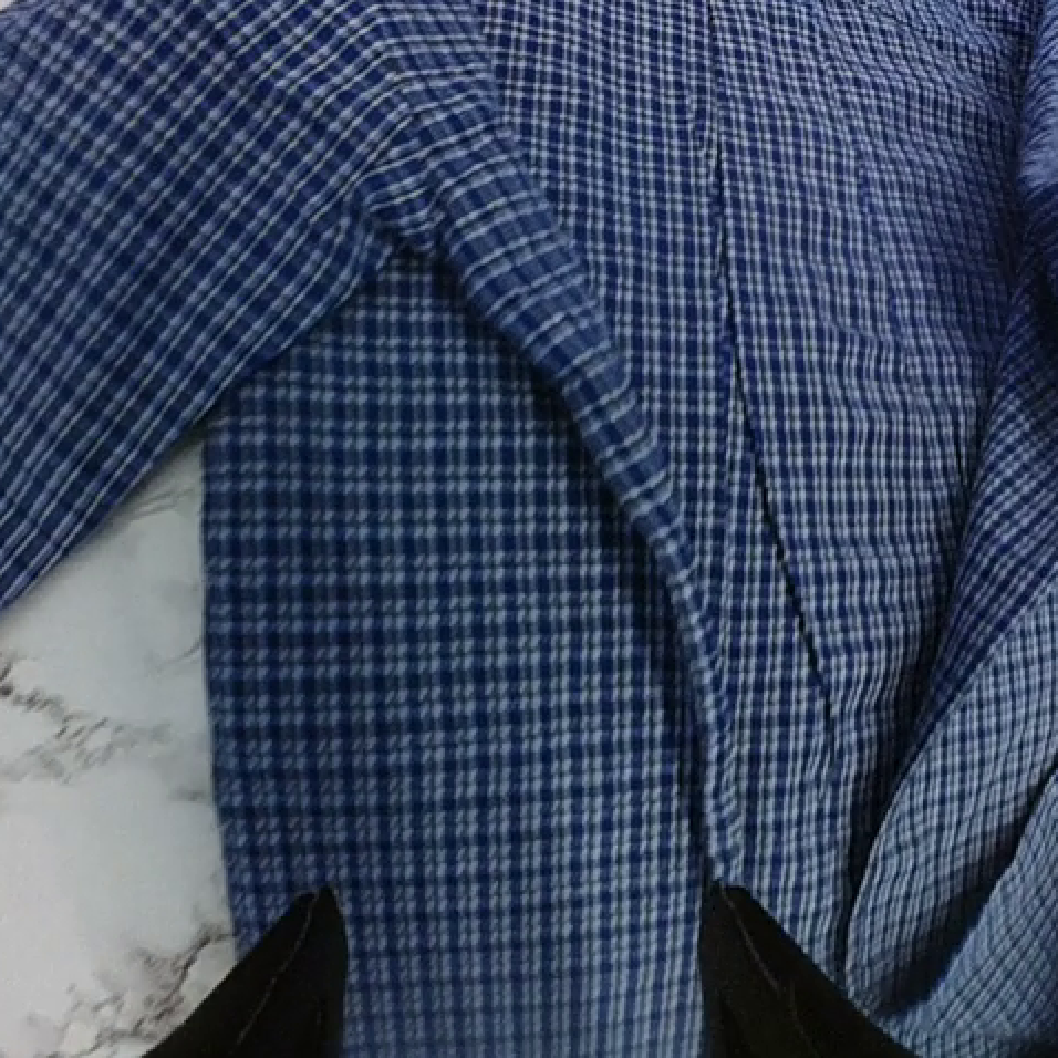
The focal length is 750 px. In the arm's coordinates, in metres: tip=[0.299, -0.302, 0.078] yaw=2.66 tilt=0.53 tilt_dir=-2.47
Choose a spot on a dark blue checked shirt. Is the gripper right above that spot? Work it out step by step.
Dark blue checked shirt: pixel (647, 355)
Going straight down, the gripper lands at: (455, 803)
Error right in the image ≈ 0.047 m
Error up in the image ≈ 0.100 m
Image right, in the arm's axes = (cos(yaw), sin(yaw)) = (cos(2.66), sin(2.66)) = (-0.886, 0.463)
Image up, in the arm's axes = (-sin(yaw), cos(yaw)) = (-0.463, -0.886)
Move = error right × image right + error up × image up = 0.047 × (-0.886, 0.463) + 0.100 × (-0.463, -0.886) = (-0.088, -0.067) m
Target = tip + move = (0.299, -0.302) + (-0.088, -0.067) = (0.211, -0.369) m
Distance to move = √((-0.088)² + (-0.067)²) = 0.111 m
Lined up (within 0.02 m)? 0.111 ≥ 0.02, so no
